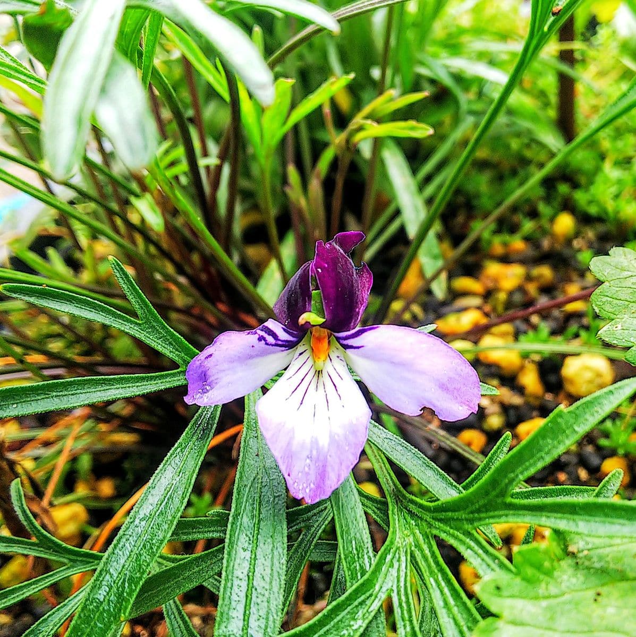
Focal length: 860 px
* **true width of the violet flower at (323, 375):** 2.4 centimeters
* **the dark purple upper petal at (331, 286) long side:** 1.1 centimeters
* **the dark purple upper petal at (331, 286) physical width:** 0.7 centimeters
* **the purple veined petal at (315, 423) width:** 0.9 centimeters
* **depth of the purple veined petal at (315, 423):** 7.4 centimeters
